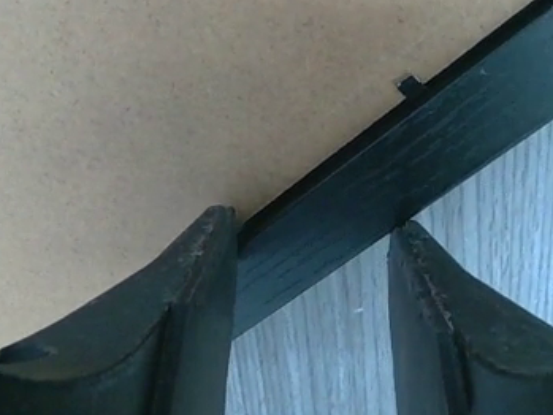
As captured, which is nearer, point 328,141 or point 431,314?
point 431,314

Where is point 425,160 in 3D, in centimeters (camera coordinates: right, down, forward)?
(3.1, -1.0, 14.1)

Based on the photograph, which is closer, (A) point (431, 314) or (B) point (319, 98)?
(A) point (431, 314)

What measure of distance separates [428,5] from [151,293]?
0.07 m

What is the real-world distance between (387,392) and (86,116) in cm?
10.9

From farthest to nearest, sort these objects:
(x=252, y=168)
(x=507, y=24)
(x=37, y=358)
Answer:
(x=252, y=168) → (x=507, y=24) → (x=37, y=358)

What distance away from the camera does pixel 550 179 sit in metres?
0.15

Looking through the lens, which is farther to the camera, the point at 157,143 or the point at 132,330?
the point at 157,143

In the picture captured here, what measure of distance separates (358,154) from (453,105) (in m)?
0.02

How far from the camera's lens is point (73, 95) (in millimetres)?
147

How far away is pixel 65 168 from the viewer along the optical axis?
0.16m

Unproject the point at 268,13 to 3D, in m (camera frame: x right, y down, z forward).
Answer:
(-0.001, -0.038, 0.131)

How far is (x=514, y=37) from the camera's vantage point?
0.12 meters

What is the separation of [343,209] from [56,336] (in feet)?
0.26

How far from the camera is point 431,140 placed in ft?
0.45

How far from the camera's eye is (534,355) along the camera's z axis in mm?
71

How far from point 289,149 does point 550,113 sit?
0.05 metres

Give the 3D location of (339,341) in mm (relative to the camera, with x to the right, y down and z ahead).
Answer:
(17, 35, 187)

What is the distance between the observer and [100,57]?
142mm

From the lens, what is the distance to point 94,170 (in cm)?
15.6

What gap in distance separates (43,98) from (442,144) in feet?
0.28

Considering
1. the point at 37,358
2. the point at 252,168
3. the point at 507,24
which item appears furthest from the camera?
the point at 252,168

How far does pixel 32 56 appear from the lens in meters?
0.14
